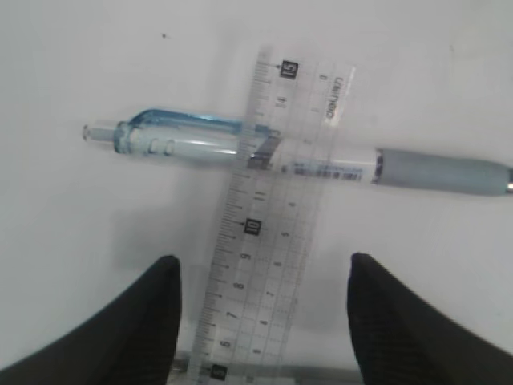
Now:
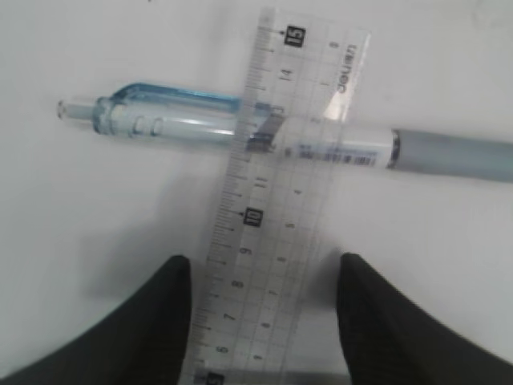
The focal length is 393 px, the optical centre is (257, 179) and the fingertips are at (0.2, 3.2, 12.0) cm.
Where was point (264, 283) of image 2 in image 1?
[262, 285]
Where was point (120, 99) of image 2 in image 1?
[137, 123]
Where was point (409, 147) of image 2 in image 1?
[391, 165]
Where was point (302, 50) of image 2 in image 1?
[295, 81]
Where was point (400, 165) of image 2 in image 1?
[384, 180]
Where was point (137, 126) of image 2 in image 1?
[152, 147]
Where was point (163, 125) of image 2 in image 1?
[174, 146]
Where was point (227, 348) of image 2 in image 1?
[229, 343]
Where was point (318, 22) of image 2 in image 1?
[310, 58]
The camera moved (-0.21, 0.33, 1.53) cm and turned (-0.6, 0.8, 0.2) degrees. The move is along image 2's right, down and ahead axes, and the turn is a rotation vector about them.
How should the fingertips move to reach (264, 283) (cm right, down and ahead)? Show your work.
Match in image 1: (262, 285)
Lens distortion: small
Without the rotation = (262, 285) rotated by (0.6, -0.8, -0.2) degrees = (257, 281)
Shift in x = 257 - 264 = -7 px, too small to triangulate
Estimated depth ≈ 11.8 cm
Right of the camera = (x - centre x) × depth / focal length = (264 - 257) × 11.8 / 393 = 0.2 cm
Down from the camera = (y - centre y) × depth / focal length = (283 - 179) × 11.8 / 393 = 3.1 cm
Offset = (right, down, depth) - fingertips = (0.2, 3.1, 11.8) - (0.2, 3.2, 12.0) = (0.0, -0.1, -0.2) cm
Between the fingers? yes
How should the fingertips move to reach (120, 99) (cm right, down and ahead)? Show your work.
Match in image 1: (137, 123)
Lens distortion: small
Without the rotation = (137, 123) rotated by (0.6, -0.8, -0.2) degrees = (131, 119)
Shift in y = 119 - 99 = 20 px
Pixels from centre = 119 - 179 = -60 px
Depth = (focal length × move down - pixels from centre × move ahead) / shift = (393 × 0.33 - (-60) × 1.53) / 20 = (129.69 - (-91.8)) / 20 = 221.49 / 20 = 11.1 cm
Right of the camera = (x - centre x) × depth / focal length = (120 - 257) × 11.1 / 393 = -3.9 cm
Down from the camera = (y - centre y) × depth / focal length = (99 - 179) × 11.1 / 393 = -2.3 cm
Offset = (right, down, depth) - fingertips = (-3.9, -2.3, 11.1) - (0.2, 3.2, 12.0) = (-4.1, -5.5, -0.9) cm
Between the fingers? no
